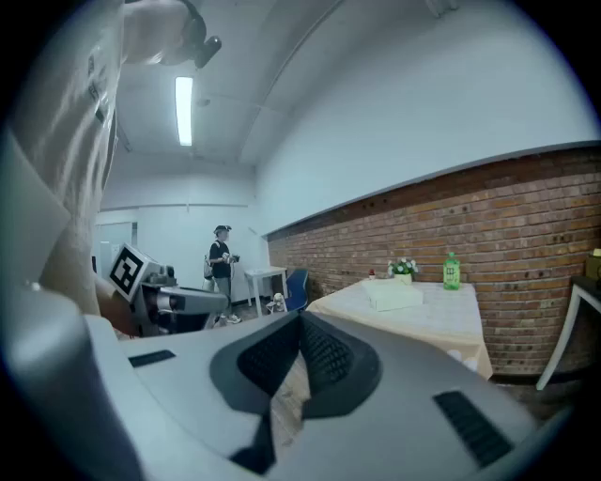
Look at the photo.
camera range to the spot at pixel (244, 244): 280 cm
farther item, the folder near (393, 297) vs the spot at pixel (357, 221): the spot at pixel (357, 221)
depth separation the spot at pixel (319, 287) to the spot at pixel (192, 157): 56 cm
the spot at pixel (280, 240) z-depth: 247 cm
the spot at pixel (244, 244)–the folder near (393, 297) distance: 276 cm
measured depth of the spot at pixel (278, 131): 208 cm
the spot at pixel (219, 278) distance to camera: 193 cm
